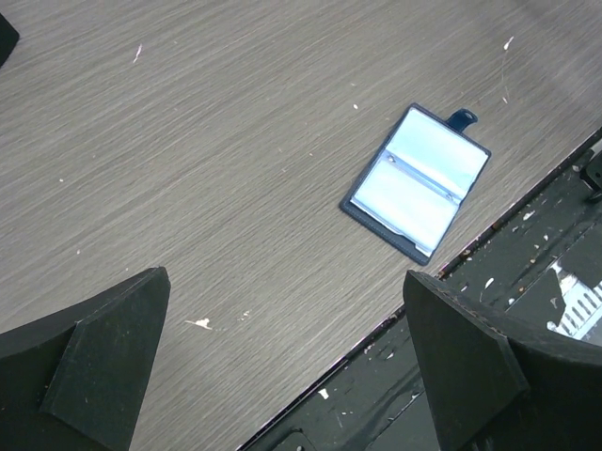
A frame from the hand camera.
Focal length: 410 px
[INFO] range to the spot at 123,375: 10.8 centimeters
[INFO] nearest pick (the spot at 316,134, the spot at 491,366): The spot at 491,366
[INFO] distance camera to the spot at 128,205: 37.2 centimeters
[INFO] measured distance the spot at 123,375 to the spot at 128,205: 29.3 centimeters
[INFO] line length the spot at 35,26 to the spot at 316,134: 31.7 centimeters
